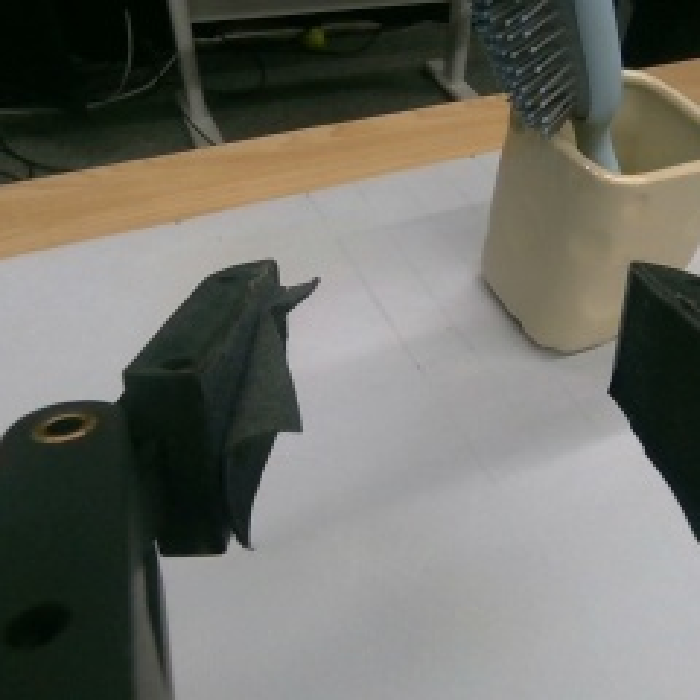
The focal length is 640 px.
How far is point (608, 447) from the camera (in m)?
0.291
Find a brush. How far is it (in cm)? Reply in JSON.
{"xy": [546, 36], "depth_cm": 23.0}
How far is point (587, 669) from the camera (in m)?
0.227
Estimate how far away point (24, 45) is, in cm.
137.5
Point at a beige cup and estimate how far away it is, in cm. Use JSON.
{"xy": [581, 220], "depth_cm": 25.7}
